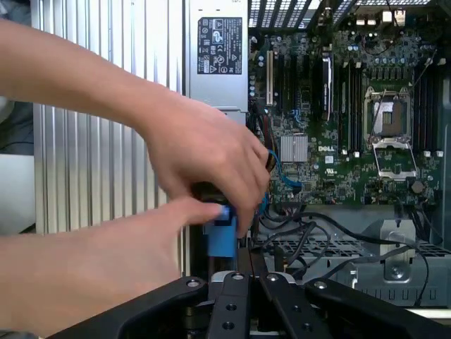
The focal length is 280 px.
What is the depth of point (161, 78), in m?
0.475
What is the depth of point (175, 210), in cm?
19.6
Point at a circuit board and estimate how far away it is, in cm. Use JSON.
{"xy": [335, 165], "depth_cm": 46.2}
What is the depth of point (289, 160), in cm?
45.4
